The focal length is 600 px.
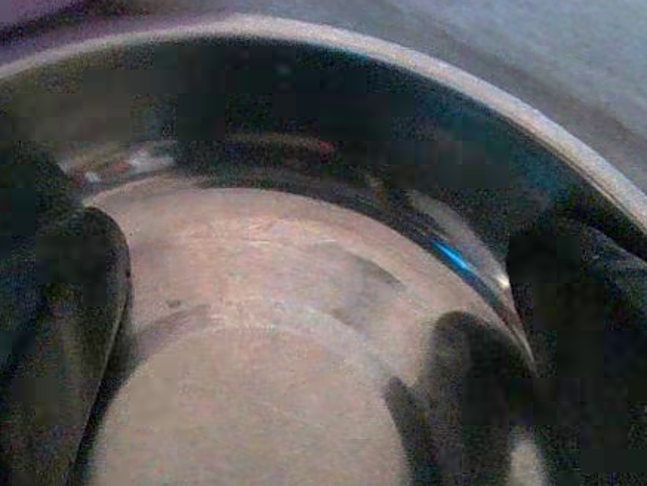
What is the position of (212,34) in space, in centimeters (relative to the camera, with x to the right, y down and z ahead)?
(-1.8, -3.4, 9.5)

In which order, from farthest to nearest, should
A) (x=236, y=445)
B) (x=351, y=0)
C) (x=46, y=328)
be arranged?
(x=351, y=0) > (x=236, y=445) > (x=46, y=328)

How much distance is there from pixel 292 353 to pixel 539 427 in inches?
1.62

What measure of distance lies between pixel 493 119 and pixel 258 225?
0.046 meters

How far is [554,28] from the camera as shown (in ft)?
0.491

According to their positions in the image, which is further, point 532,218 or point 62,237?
point 532,218

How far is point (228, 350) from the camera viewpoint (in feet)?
0.334

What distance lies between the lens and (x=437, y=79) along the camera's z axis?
0.320 feet

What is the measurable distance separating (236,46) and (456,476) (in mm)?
78

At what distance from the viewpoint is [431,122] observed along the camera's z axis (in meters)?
0.103

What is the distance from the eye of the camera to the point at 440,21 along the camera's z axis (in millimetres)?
145

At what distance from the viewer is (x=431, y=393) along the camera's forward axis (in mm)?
102

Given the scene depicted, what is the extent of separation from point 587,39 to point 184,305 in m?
0.116

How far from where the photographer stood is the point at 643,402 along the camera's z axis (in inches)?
2.73

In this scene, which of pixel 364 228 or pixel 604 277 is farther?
pixel 364 228

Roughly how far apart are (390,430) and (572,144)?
0.054 meters

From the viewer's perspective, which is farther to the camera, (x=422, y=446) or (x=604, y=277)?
(x=422, y=446)

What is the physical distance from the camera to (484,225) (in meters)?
0.109

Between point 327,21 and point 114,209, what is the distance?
0.067m

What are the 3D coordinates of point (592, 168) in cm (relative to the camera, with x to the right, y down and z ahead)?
(4.1, -1.2, 9.6)

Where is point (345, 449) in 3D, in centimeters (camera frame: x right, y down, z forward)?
(0.3, 3.3, 9.8)

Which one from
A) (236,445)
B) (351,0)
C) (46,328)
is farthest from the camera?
(351,0)

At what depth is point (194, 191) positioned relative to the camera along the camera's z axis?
11.2 cm
